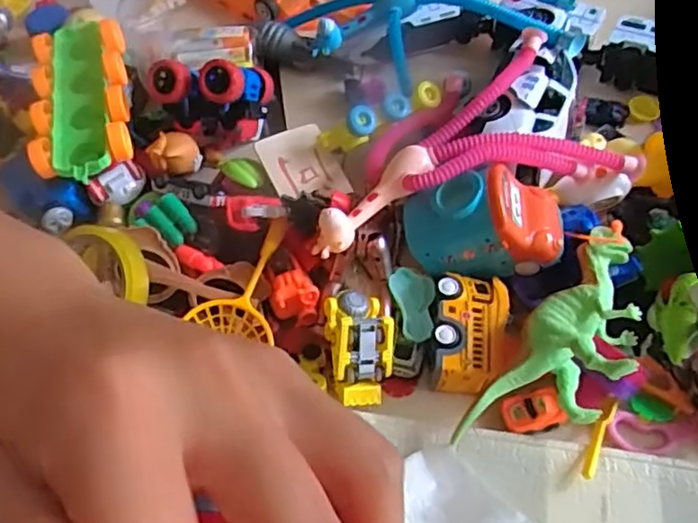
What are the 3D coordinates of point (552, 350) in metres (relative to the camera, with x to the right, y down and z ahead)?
(0.140, 0.061, 0.432)

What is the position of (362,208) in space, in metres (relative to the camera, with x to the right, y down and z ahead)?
(0.011, -0.042, 0.498)

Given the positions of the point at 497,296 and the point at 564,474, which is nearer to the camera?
the point at 564,474

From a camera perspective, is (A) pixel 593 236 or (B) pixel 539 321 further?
(A) pixel 593 236

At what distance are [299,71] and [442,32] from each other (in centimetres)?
16.4

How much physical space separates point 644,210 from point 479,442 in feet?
0.835

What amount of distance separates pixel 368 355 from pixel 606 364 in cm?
16.5

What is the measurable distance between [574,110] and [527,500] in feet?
1.086

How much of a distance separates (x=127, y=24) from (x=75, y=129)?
23.6 cm

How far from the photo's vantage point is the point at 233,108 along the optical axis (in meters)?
0.577

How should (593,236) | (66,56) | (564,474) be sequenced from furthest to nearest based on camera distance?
1. (66,56)
2. (593,236)
3. (564,474)

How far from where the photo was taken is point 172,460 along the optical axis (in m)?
0.122

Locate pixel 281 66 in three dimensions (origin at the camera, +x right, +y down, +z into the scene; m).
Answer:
(-0.076, -0.220, 0.710)

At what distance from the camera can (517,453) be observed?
0.447 meters

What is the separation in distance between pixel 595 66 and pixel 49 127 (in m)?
0.555

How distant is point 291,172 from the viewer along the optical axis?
1.858 feet

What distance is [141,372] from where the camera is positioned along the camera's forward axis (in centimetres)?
12.5

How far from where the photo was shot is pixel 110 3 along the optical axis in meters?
0.765

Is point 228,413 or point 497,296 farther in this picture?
point 497,296

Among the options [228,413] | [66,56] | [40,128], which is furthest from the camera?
[66,56]

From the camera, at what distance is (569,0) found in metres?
0.656

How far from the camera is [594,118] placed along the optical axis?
2.079 feet

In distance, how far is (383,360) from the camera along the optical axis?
1.561 feet
